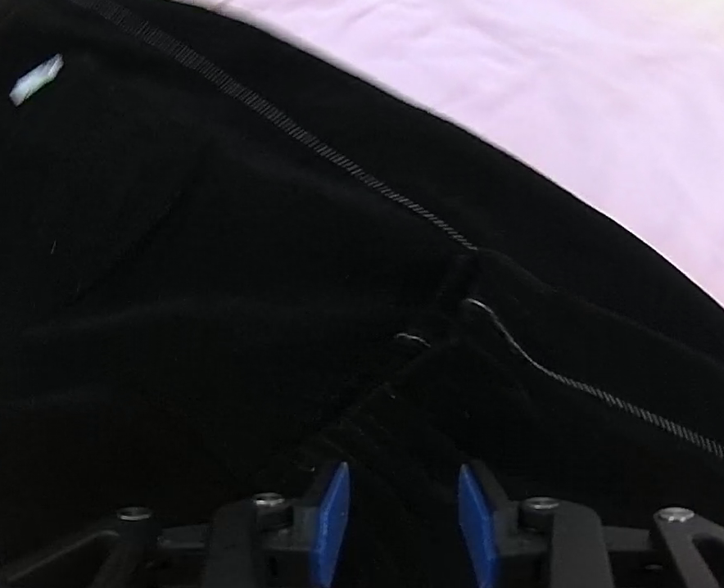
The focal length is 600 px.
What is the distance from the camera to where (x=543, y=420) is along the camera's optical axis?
197 mm

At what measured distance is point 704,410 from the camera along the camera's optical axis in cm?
19.2

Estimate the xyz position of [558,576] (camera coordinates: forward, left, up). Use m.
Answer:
(0.068, -0.024, -0.035)

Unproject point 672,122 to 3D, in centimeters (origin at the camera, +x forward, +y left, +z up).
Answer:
(34.2, -19.6, 11.3)

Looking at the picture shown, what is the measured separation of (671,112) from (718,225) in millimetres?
92

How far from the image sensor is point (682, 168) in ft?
1.06

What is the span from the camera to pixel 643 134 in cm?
33.6

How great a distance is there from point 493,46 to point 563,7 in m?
0.08

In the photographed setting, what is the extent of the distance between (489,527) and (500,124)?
0.29 m

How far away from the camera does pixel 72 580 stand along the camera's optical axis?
0.07 meters

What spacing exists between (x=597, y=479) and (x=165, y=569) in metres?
0.16

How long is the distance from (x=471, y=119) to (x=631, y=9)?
0.20m

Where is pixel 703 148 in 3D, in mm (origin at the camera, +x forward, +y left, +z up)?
(332, -211, 94)

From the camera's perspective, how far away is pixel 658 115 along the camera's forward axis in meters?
0.35

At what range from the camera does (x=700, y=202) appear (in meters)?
0.31

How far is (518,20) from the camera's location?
0.39 m

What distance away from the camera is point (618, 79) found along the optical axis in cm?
36.3
